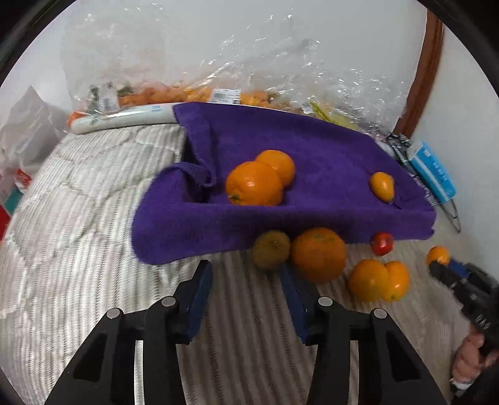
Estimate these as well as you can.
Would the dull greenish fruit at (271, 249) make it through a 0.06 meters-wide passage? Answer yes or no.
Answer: Yes
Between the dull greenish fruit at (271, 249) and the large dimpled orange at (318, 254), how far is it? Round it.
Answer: 0.03 meters
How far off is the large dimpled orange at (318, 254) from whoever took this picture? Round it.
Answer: 0.12 meters
